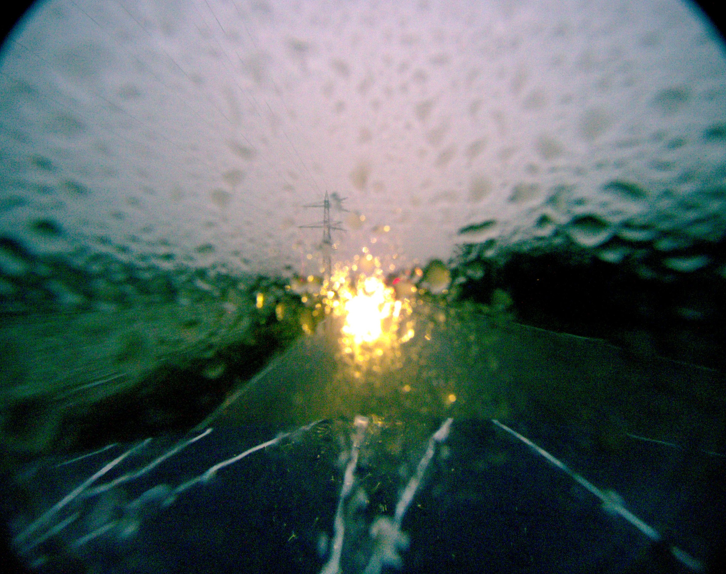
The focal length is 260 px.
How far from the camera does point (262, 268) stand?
15078mm

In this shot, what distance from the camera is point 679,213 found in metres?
8.98

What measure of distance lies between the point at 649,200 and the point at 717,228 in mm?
2095

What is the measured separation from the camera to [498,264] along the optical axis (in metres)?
23.2

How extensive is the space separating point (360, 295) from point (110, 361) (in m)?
16.9

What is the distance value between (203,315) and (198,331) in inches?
664

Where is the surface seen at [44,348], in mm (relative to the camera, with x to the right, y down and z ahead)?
(-25125, 4818, 20376)

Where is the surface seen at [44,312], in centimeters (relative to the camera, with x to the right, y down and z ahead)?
(-5821, 470, 4728)

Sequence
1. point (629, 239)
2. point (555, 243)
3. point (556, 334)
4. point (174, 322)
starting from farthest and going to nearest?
point (174, 322), point (555, 243), point (629, 239), point (556, 334)

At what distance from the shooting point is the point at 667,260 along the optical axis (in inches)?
402

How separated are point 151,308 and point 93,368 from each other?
53.9 metres

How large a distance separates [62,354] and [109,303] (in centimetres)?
6699

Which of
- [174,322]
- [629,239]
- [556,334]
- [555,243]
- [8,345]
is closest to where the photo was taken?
[556,334]

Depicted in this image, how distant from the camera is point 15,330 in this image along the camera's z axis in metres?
29.3

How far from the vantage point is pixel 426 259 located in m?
48.6

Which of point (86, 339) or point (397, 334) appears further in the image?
point (86, 339)

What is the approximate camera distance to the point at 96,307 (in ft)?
189

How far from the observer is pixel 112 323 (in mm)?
33797

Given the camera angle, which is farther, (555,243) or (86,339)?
(86,339)

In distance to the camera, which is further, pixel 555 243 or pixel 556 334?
pixel 555 243

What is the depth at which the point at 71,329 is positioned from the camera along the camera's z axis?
29.4 meters

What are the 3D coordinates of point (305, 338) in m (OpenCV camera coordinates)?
(-1.99, 1.77, 8.90)

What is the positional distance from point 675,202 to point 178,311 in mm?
62610
